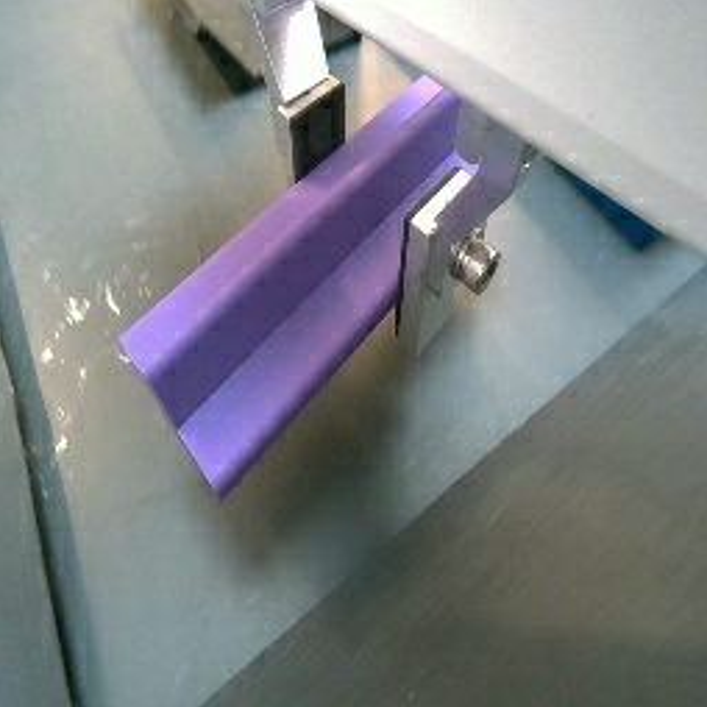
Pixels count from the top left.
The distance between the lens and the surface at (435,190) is 4.5 in.
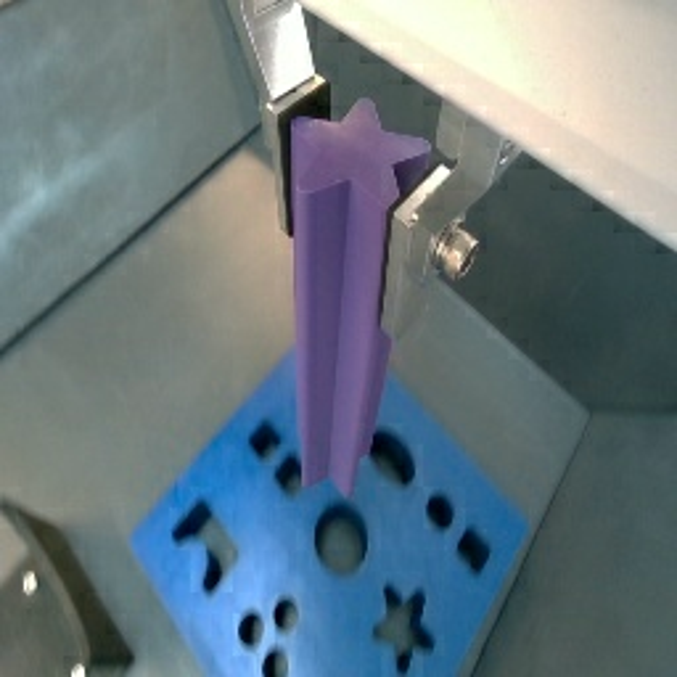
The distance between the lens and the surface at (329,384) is 6.5 in.
